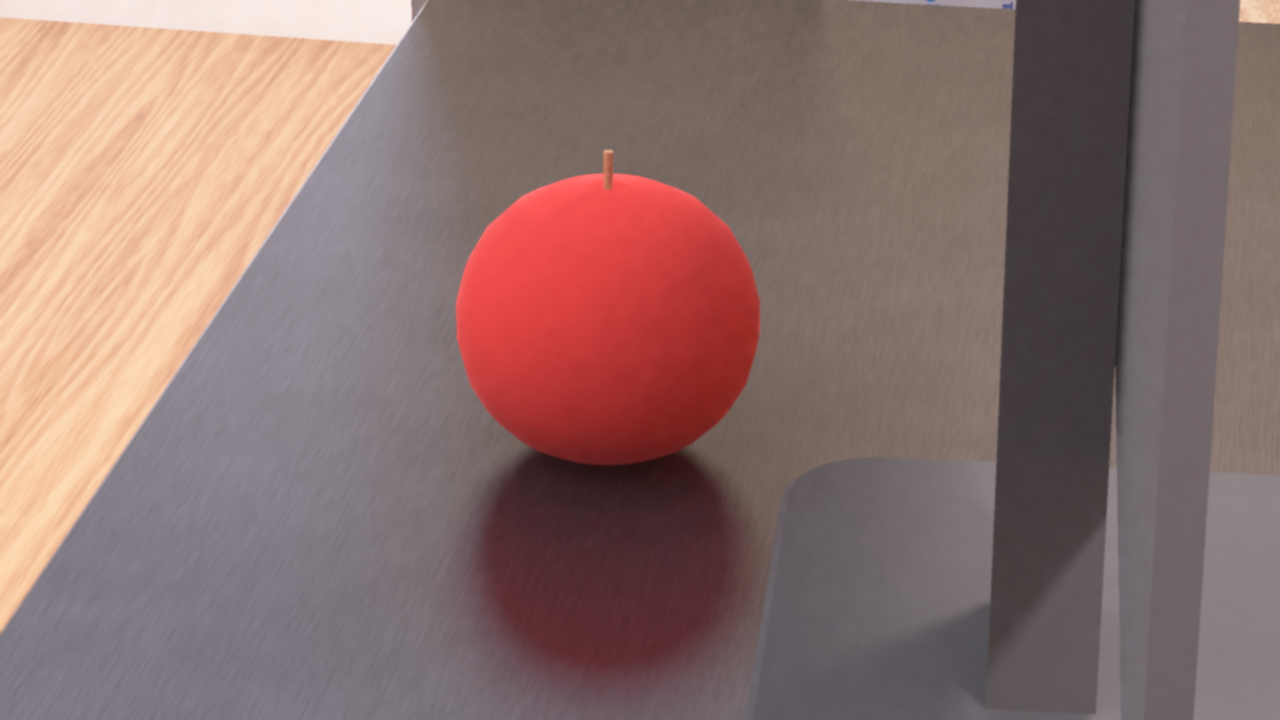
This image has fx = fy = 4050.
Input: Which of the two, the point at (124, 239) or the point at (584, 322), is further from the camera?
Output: the point at (124, 239)
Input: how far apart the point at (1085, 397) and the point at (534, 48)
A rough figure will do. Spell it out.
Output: five hundred twenty-one millimetres
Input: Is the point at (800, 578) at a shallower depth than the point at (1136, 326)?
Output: nope
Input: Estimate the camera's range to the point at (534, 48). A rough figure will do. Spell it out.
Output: one thousand three hundred eighty-three millimetres
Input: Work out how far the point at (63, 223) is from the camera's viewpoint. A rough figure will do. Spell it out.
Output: three thousand five hundred fifty-two millimetres
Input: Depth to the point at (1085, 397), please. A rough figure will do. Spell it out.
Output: eight hundred ninety-three millimetres
